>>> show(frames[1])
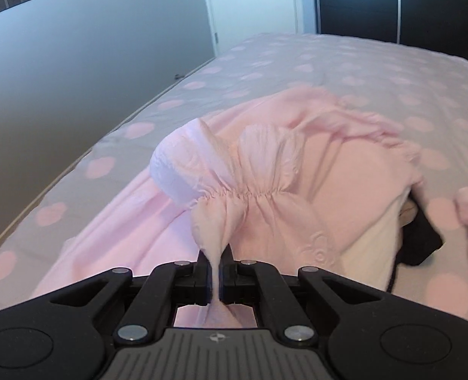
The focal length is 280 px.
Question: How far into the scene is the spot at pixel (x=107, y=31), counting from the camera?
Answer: Looking through the camera, the spot at pixel (x=107, y=31) is about 1331 mm away.

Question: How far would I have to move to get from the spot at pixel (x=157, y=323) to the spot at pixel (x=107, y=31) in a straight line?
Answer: Straight-line distance, the spot at pixel (x=157, y=323) to the spot at pixel (x=107, y=31): 1719 mm.

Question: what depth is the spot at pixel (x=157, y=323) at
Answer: The distance between the lens and the spot at pixel (x=157, y=323) is 64 mm.

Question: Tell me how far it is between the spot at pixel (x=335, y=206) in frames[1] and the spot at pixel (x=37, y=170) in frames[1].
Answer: Measured point to point, the spot at pixel (x=335, y=206) in frames[1] and the spot at pixel (x=37, y=170) in frames[1] are 1413 mm apart.

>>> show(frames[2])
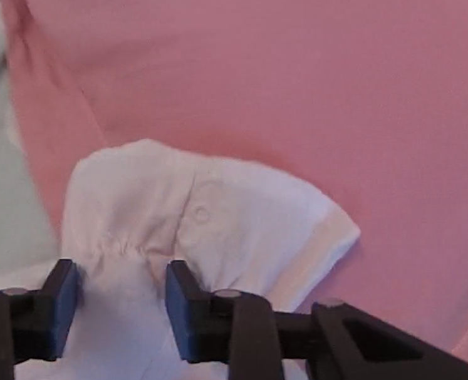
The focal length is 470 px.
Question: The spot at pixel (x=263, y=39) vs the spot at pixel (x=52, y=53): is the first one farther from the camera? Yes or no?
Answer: No.

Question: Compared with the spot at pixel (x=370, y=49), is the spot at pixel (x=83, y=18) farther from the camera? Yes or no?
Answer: Yes.

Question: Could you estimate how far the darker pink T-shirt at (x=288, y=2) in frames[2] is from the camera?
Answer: In camera coordinates, the darker pink T-shirt at (x=288, y=2) in frames[2] has a depth of 235 mm.

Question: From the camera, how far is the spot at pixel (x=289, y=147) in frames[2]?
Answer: Measured from the camera, the spot at pixel (x=289, y=147) in frames[2] is 209 mm away.

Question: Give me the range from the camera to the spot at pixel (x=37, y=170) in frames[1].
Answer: The z-distance from the camera to the spot at pixel (x=37, y=170) in frames[1] is 1171 mm.

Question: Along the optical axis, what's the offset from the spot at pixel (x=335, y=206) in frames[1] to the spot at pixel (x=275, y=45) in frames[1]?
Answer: Along the viewing axis, the spot at pixel (x=275, y=45) in frames[1] lies beyond the spot at pixel (x=335, y=206) in frames[1] by 890 mm.

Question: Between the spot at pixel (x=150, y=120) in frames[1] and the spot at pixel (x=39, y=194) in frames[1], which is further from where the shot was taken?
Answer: Of the spot at pixel (x=39, y=194) in frames[1] and the spot at pixel (x=150, y=120) in frames[1], the one sitting further away is the spot at pixel (x=39, y=194) in frames[1].

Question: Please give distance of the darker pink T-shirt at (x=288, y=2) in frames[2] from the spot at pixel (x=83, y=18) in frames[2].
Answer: The darker pink T-shirt at (x=288, y=2) in frames[2] and the spot at pixel (x=83, y=18) in frames[2] sit about 128 mm from each other.

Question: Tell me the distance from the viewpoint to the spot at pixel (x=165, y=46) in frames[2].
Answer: The spot at pixel (x=165, y=46) in frames[2] has a depth from the camera of 239 mm.

